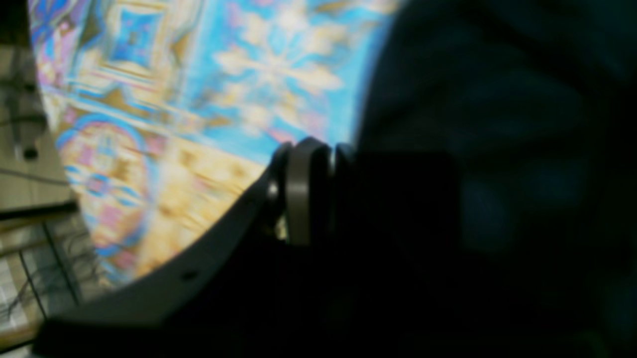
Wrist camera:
<question>Please tell me the depth of the surface at (3, 135) as seen from the camera.</question>
<answer>46.3 in or so.</answer>
<question>How far away from the viewer does the surface at (4, 145) sit?</question>
<answer>46.6 in or so.</answer>
<question>i need the depth for the surface at (225, 241)</question>
<answer>Roughly 2.7 in from the viewpoint.</answer>
<question>distance the surface at (225, 241) and the surface at (194, 268)</question>
<answer>I'd say 0.4 in.</answer>
<question>Please estimate how far the surface at (3, 135) lies from the surface at (4, 145).</question>
<answer>1.8 in or so.</answer>
<question>Does the surface at (194, 268) fall at a range of less than 5 in from the camera? (yes/no)</question>
<answer>Yes</answer>
